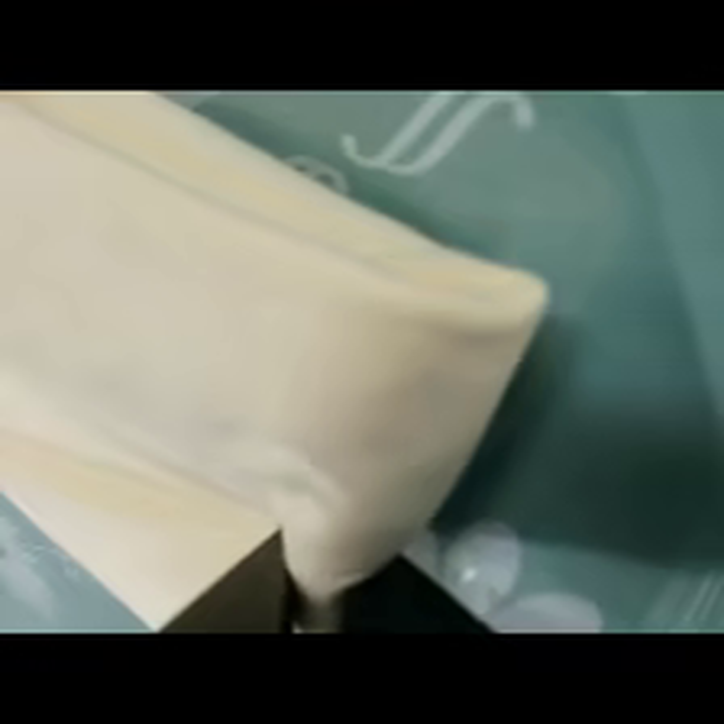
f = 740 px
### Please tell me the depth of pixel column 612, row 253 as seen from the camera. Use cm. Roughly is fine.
11

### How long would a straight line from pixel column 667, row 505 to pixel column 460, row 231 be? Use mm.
59

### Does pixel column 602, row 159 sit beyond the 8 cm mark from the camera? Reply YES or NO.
YES

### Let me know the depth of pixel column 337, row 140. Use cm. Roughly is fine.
14

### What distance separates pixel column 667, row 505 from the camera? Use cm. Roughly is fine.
13

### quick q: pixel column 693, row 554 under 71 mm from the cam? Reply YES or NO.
NO

